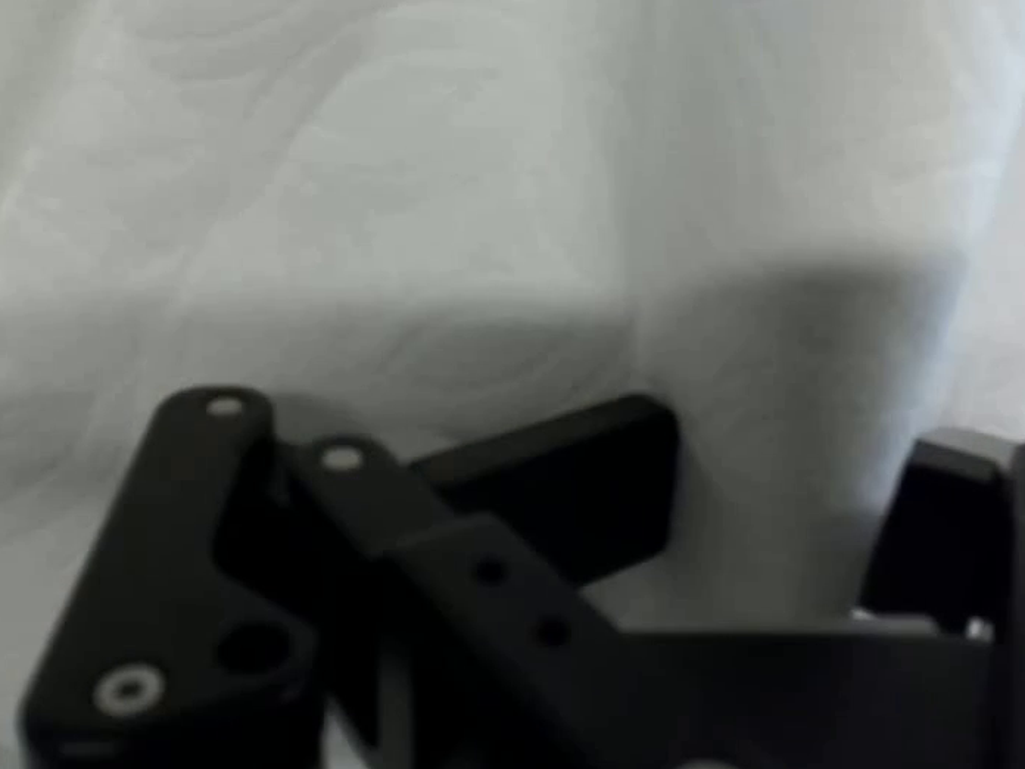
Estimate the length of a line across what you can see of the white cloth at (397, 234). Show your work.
Real size: about 11.7 cm
Opposite edges: (59, 84), (900, 458)
Size in pixels = sqrt((900 - 59)^2 + (458 - 84)^2) = 920 px
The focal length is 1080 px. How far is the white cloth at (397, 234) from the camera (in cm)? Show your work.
Distance = focal length * real size / size in pixels = 1080 * 11.7 / 920 = 13.7 cm
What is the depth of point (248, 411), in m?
0.128
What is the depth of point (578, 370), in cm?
15.7
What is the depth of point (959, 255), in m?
0.137
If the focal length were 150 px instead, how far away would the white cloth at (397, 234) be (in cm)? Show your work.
Distance = focal length * real size / size in pixels = 150 * 11.7 / 920 = 1.9 cm
